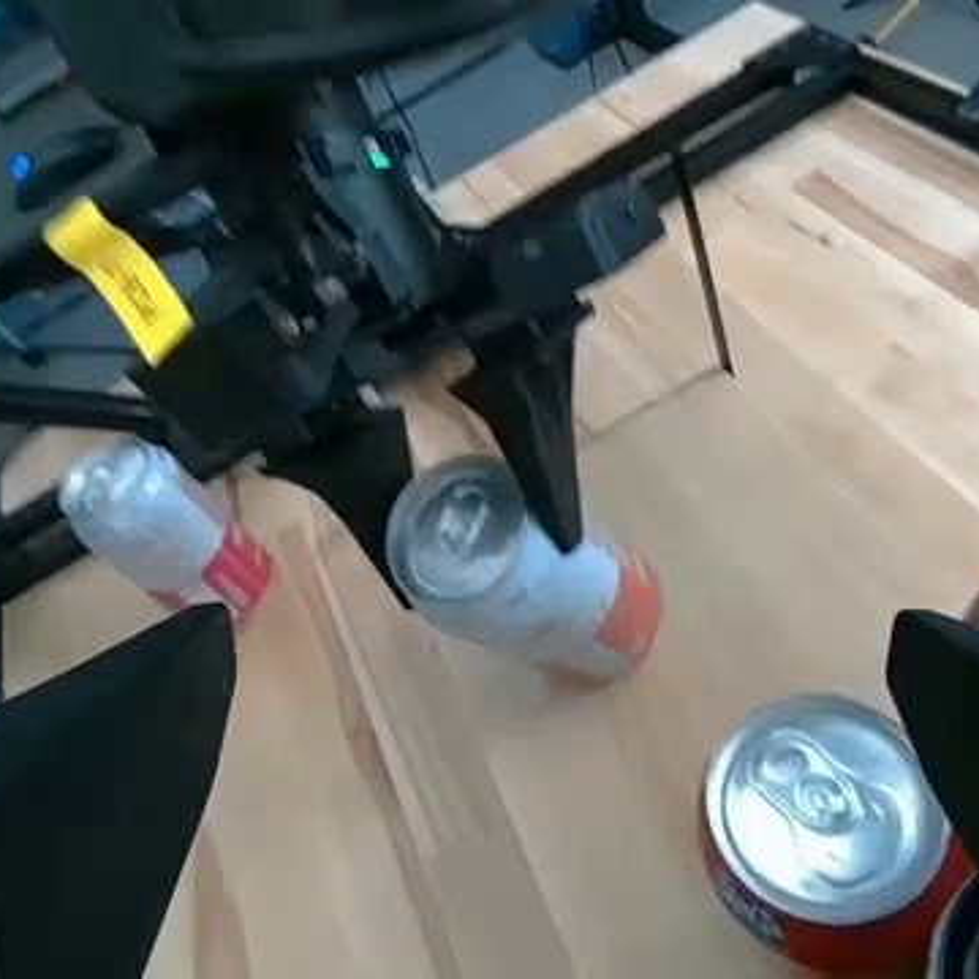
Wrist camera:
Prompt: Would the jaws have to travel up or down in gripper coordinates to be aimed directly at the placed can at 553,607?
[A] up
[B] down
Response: B

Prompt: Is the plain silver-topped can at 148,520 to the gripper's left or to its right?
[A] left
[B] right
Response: A

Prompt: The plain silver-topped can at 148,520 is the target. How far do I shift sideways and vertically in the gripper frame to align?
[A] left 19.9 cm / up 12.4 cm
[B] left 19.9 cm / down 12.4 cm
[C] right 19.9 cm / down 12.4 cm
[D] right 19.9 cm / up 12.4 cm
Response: B

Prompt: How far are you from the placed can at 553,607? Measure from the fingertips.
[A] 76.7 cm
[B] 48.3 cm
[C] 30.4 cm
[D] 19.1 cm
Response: D

